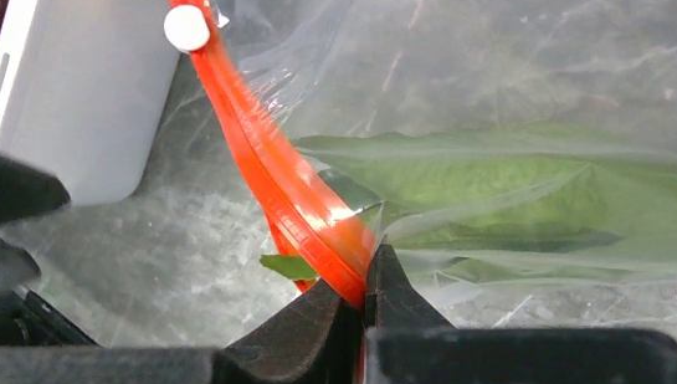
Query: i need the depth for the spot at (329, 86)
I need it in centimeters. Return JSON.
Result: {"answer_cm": 38.0}
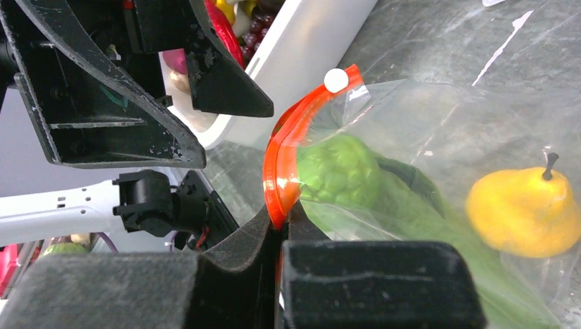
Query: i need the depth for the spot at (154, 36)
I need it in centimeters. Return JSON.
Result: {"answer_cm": 21.3}
